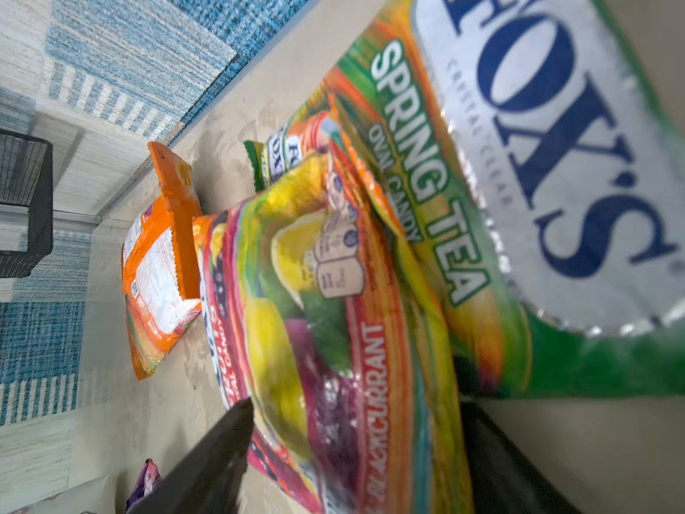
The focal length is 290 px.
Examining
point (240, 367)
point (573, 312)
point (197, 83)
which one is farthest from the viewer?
point (197, 83)

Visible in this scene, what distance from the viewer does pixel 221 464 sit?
0.069 meters

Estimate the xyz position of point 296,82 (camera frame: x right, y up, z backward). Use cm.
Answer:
(-2.8, 10.2, -18.0)

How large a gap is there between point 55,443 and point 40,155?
569 mm

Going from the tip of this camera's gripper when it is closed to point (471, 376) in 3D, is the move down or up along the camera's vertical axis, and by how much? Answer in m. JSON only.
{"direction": "up", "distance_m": 0.020}

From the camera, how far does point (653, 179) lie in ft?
0.170

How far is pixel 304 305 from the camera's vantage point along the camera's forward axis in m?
0.075

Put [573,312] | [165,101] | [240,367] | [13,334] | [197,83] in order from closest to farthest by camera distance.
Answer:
[573,312], [240,367], [197,83], [165,101], [13,334]

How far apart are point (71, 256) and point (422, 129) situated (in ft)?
2.790

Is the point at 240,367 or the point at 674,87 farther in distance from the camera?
the point at 240,367

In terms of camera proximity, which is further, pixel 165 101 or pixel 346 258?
pixel 165 101

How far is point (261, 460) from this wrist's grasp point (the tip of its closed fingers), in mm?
44

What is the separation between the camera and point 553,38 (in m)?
0.061

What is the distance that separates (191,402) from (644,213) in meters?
0.283

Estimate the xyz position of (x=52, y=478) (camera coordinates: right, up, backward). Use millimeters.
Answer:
(-572, -410, -602)

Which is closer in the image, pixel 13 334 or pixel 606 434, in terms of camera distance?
pixel 606 434

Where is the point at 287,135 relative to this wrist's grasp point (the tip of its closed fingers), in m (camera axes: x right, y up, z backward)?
(-0.024, 0.094, -0.020)

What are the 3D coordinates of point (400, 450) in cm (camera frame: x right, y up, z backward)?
(1.3, -4.0, -6.5)

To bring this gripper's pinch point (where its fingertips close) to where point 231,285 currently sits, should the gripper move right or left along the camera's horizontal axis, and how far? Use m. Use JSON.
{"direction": "left", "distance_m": 0.042}

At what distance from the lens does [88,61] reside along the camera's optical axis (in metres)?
0.271

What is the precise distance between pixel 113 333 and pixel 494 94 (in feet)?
1.732

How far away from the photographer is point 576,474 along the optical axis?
76 millimetres

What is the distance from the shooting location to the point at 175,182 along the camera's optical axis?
0.747 ft

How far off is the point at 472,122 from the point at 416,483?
0.261 feet

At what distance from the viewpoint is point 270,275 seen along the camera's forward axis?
0.085 metres

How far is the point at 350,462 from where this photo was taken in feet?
0.227

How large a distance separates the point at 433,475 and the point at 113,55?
0.369 metres
